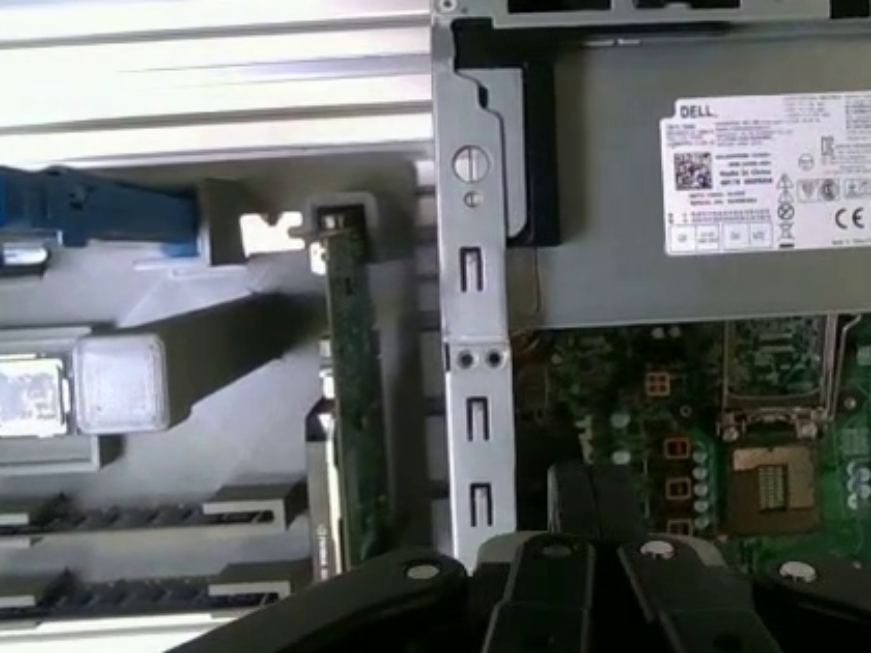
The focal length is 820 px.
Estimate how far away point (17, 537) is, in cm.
35.0
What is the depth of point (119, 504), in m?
0.373
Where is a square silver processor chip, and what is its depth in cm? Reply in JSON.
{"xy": [30, 392], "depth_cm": 36.0}
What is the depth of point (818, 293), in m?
0.224
